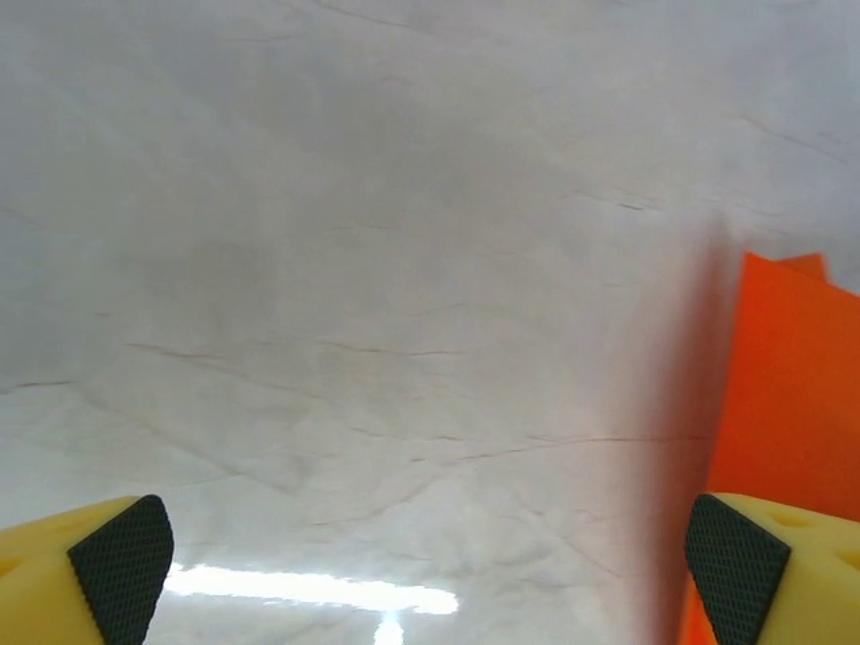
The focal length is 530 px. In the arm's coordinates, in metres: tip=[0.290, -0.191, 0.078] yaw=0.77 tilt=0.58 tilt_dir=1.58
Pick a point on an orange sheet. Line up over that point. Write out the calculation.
Orange sheet: at (784, 325)
Going straight down, the gripper lands at: (336, 441)
Gap right in the image ~ 0.157 m
Gap up in the image ~ 0.029 m
Image right, in the arm's axes = (cos(yaw), sin(yaw)) = (cos(0.77), sin(0.77)) = (0.718, 0.696)
Image up, in the arm's axes = (-sin(yaw), cos(yaw)) = (-0.696, 0.718)
Move = gap right * image right + gap up * image up = 0.157 * (0.718, 0.696) + 0.029 * (-0.696, 0.718) = (0.093, 0.130) m
Goal = tip + move = (0.290, -0.191) + (0.093, 0.130) = (0.383, -0.061) m
Distance to move = sqrt(0.093**2 + 0.130**2) = 0.160 m
Lined up already (within 0.02 m)? 0.160 >= 0.02, so no
